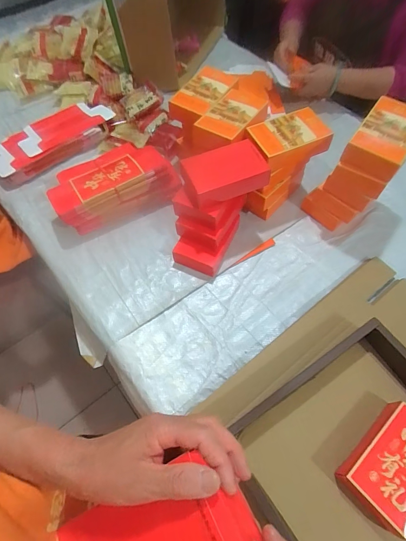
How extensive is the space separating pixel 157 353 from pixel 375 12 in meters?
1.098

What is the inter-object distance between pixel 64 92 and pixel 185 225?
0.742m

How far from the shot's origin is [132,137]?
93.1 cm

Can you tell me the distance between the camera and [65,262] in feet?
2.416

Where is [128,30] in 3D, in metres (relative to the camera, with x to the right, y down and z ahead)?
(-0.224, -0.720, 0.948)

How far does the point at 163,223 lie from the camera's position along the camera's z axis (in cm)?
79.6

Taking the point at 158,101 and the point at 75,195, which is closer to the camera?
the point at 75,195

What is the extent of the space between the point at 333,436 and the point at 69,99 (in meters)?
1.200

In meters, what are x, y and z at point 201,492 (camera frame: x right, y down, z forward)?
(-0.001, 0.147, 0.209)

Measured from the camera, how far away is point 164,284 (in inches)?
28.10

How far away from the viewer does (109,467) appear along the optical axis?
22.2 centimetres

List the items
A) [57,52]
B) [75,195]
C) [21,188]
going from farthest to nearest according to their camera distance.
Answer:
[57,52], [21,188], [75,195]

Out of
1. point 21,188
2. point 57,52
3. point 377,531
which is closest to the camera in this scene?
point 377,531

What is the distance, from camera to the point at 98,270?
0.730 metres

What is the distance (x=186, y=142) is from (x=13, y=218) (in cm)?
49.9

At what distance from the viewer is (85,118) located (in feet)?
3.150

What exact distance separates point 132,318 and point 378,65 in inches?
37.36

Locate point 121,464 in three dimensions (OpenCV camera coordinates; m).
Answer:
(-0.057, 0.135, 0.221)

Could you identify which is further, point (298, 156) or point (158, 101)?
point (158, 101)

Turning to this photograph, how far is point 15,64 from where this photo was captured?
1.117 meters

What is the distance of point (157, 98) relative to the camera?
0.936 metres

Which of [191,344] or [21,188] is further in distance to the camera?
[21,188]
